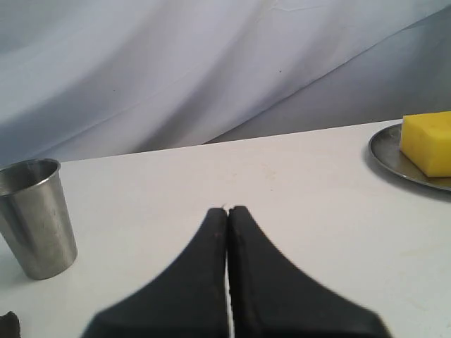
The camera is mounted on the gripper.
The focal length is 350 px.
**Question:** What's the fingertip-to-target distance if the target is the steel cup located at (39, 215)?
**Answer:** About 12 in.

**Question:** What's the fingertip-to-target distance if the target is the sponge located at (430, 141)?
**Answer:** About 18 in.

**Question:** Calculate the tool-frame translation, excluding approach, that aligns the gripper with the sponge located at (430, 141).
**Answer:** Right: 11 in, then down: 3 in.

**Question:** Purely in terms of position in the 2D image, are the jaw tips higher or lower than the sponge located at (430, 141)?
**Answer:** Lower.

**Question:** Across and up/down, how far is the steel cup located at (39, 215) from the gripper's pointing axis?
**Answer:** Left: 8 in, then down: 5 in.

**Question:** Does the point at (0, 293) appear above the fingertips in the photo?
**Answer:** No.

